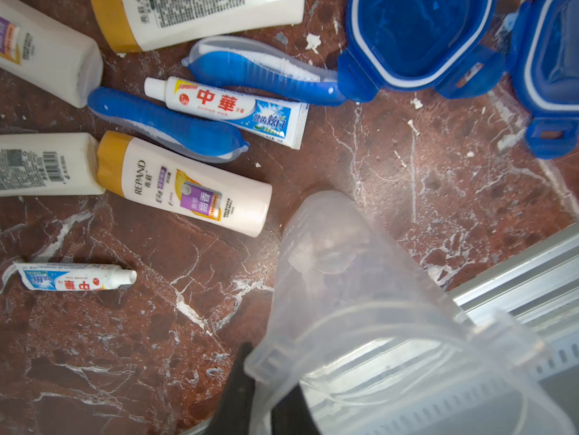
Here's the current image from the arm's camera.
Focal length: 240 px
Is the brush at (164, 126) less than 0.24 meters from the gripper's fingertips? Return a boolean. true
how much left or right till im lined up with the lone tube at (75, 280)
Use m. 0.156 meters to the left, more or less.
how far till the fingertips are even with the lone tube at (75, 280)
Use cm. 9.7 centimeters ahead.
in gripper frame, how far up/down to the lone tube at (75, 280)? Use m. It's 0.048 meters down in the gripper's frame.
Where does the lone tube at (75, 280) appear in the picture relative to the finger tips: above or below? The lone tube at (75, 280) appears above the finger tips in the picture.
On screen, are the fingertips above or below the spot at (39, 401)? In the image, the fingertips are above the spot at (39, 401).
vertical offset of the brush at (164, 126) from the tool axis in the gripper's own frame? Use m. Move 0.065 meters up.
